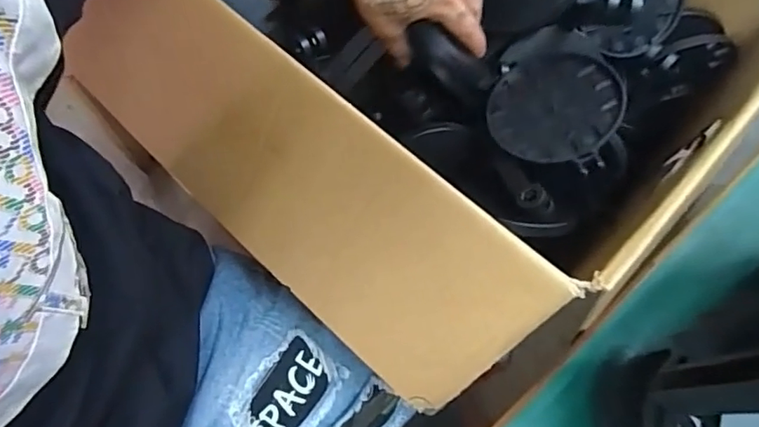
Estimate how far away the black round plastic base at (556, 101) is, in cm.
42.7
